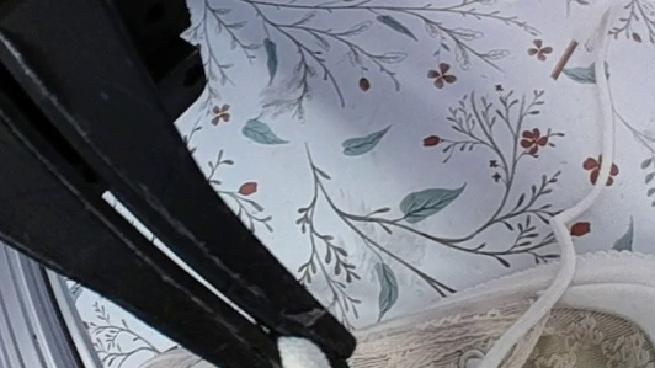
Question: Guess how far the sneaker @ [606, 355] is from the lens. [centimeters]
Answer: 9.4

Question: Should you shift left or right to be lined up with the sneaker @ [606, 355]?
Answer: right

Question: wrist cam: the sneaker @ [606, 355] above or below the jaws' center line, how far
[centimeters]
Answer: down: 2.1

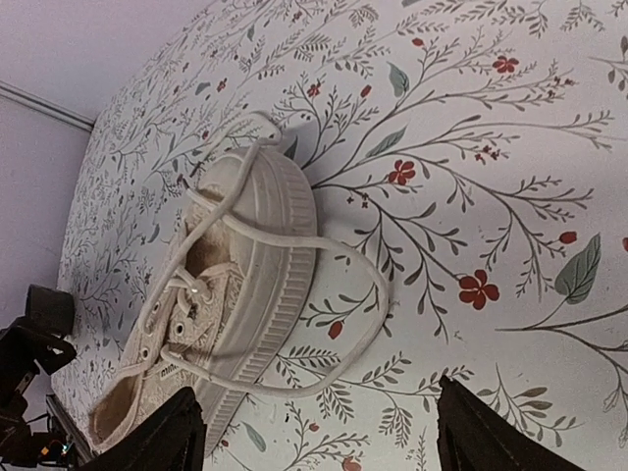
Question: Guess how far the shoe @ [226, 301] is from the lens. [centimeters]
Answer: 17.2

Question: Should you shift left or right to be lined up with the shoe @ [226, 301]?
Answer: left

